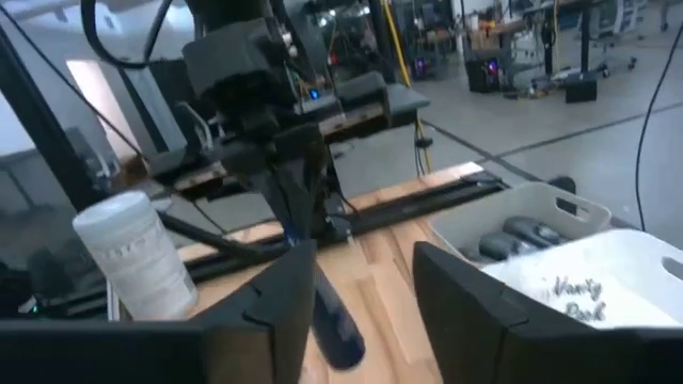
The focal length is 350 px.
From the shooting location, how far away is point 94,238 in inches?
19.50

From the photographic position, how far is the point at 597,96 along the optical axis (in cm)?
369.8

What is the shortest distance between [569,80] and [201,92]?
456.8 cm

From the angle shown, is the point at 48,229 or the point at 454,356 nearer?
the point at 454,356

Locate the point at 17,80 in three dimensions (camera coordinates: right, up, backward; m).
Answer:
(-0.476, 0.169, -0.509)

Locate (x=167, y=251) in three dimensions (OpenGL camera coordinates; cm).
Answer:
(-28.1, -9.3, -56.4)

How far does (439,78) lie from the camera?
6.13 metres

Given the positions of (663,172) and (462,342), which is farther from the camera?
(663,172)

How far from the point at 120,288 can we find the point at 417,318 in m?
0.45

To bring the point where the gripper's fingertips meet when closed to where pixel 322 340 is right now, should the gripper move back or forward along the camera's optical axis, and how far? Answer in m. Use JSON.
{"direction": "forward", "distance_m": 0.107}

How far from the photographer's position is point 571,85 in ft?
12.11

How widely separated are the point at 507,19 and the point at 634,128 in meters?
2.71

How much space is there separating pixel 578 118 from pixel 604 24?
200.9 centimetres

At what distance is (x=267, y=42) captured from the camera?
205 millimetres

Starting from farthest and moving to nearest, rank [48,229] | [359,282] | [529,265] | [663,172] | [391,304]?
[663,172]
[48,229]
[359,282]
[391,304]
[529,265]

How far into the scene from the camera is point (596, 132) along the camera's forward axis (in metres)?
2.91

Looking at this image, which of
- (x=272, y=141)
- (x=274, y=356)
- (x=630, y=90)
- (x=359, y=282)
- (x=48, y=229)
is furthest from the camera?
(x=630, y=90)

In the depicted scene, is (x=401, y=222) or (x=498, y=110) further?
(x=498, y=110)

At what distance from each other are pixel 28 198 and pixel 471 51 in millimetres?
5393

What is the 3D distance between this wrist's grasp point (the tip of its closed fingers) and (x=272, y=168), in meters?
0.15

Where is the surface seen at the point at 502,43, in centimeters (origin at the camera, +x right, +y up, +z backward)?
(229.7, 212.6, -481.9)

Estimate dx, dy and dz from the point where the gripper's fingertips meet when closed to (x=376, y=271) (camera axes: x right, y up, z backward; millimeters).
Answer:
(51, -107, -454)

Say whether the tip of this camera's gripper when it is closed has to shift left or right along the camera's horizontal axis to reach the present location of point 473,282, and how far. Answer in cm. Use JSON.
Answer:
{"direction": "right", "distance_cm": 1.9}

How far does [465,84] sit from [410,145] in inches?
114.36

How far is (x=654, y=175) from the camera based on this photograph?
2.13 meters

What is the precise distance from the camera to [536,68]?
4751 mm

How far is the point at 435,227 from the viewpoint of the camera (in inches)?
19.87
